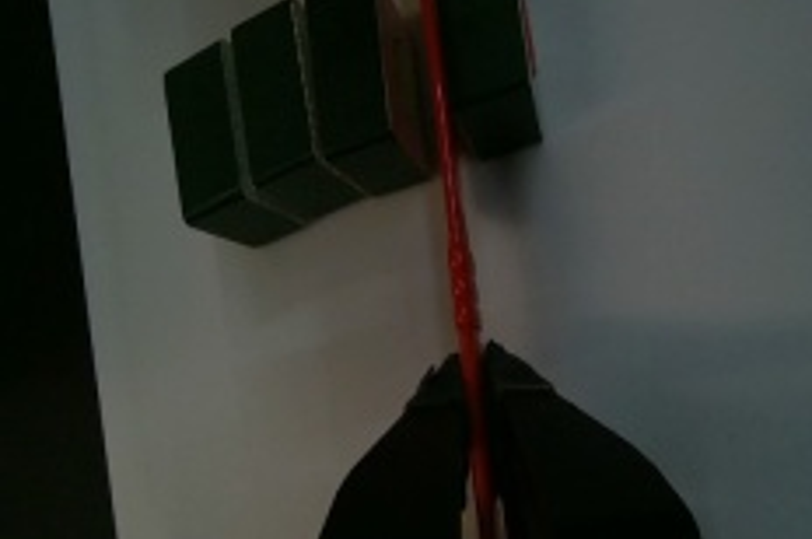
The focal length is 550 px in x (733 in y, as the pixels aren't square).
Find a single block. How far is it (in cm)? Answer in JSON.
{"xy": [488, 36], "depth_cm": 13.7}
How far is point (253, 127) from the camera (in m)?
0.153
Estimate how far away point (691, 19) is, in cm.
15.6
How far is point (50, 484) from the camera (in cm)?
21.3
